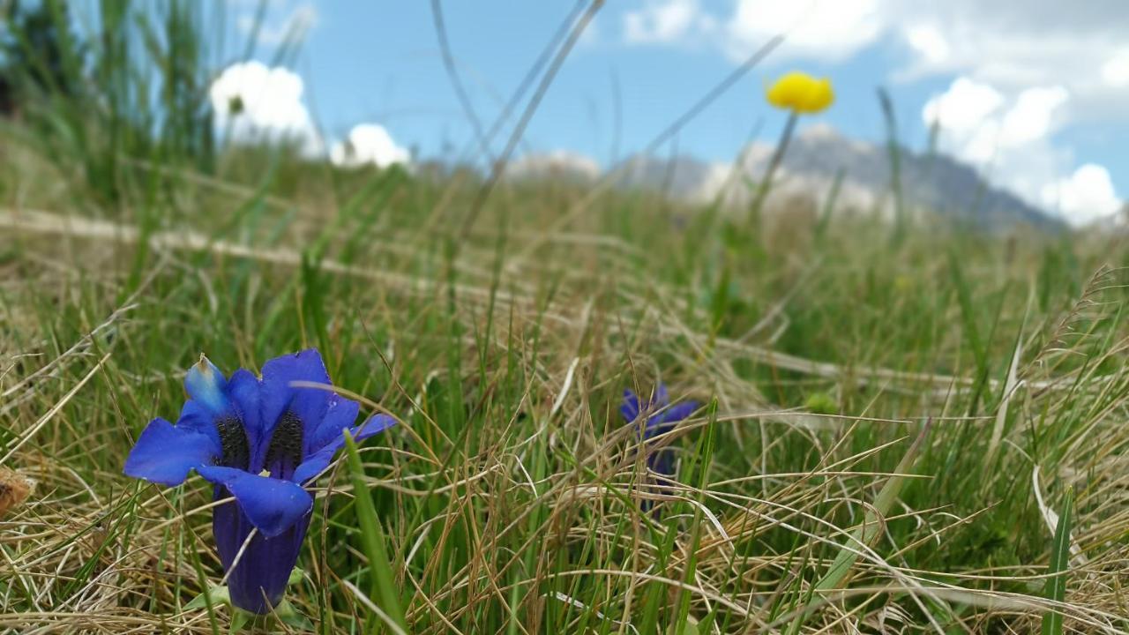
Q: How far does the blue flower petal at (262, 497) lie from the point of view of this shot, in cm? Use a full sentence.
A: Along the camera's viewing axis, the blue flower petal at (262, 497) is 26.5 centimeters out.
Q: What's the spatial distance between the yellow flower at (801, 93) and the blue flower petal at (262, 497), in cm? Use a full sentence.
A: A straight line from the yellow flower at (801, 93) to the blue flower petal at (262, 497) would be 43.8 centimeters long.
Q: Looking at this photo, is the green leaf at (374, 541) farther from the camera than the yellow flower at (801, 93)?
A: Nope
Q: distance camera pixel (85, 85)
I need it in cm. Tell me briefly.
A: Measured from the camera, pixel (85, 85) is 70.4 centimeters away.
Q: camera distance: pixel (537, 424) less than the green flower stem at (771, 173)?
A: Yep
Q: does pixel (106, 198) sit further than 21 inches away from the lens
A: Yep
